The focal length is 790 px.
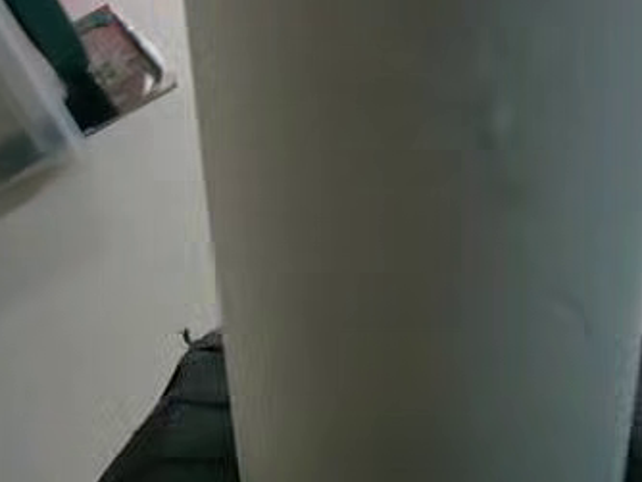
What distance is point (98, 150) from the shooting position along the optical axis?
0.962 m

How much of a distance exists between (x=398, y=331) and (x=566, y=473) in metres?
0.017

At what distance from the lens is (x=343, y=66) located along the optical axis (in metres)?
0.052

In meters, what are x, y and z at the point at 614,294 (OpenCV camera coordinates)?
(0.021, 0.004, 0.055)

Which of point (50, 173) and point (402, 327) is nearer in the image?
point (402, 327)

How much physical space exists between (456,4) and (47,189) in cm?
94.6

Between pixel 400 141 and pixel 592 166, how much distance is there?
0.045 feet

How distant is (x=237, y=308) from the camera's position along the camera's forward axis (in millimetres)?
59

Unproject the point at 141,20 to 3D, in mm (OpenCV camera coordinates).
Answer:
(-231, -282, 1012)

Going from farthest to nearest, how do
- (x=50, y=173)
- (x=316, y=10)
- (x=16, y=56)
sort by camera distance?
(x=50, y=173), (x=16, y=56), (x=316, y=10)

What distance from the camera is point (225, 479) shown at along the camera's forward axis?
0.064 metres

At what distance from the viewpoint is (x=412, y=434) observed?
0.054 meters

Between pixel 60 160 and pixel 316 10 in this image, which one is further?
pixel 60 160

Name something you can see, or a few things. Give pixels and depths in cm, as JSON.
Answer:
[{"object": "smooth tube", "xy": [433, 221], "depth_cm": 5.2}]

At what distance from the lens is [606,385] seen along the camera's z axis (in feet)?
0.184

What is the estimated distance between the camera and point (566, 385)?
0.179 ft

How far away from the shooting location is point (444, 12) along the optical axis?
51 millimetres
